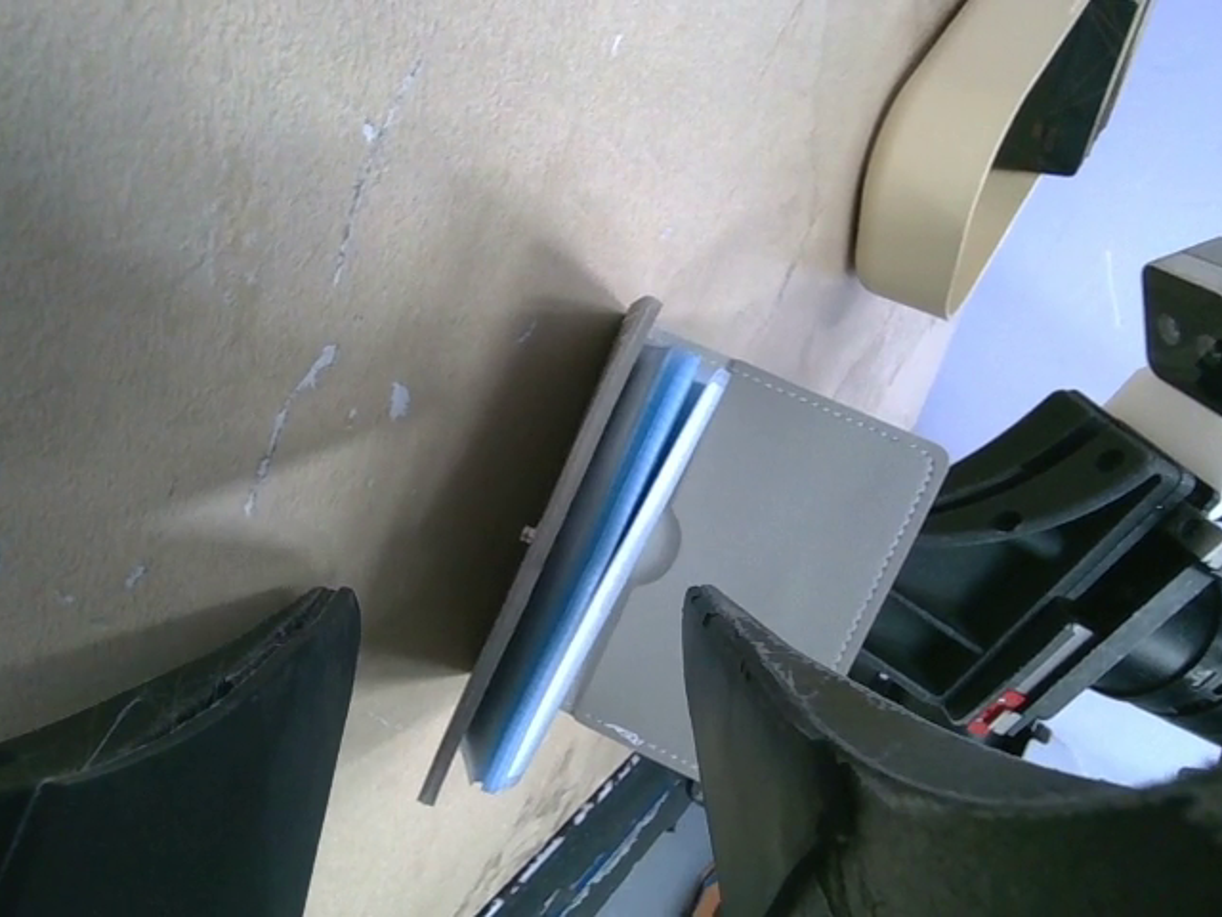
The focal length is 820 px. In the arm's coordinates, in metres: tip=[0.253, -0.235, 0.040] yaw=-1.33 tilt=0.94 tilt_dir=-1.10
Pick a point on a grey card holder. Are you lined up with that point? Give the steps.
Grey card holder: pixel (793, 520)
Spot straight below the gripper: (387, 530)
Error right in the picture ≈ 0.065 m
Error up in the picture ≈ -0.011 m
Picture right, in the arm's axes = (cos(yaw), sin(yaw)) = (cos(-1.33), sin(-1.33)) = (0.238, -0.971)
Picture up, in the arm's axes = (-sin(yaw), cos(yaw)) = (0.971, 0.238)
Move = error right * picture right + error up * picture up = 0.065 * (0.238, -0.971) + (-0.011) * (0.971, 0.238) = (0.005, -0.066) m
Target = tip + move = (0.253, -0.235) + (0.005, -0.066) = (0.258, -0.301) m
Length of the move = sqrt(0.005^2 + (-0.066)^2) = 0.066 m
Lined up (within 0.02 m)? 0.066 >= 0.02, so no
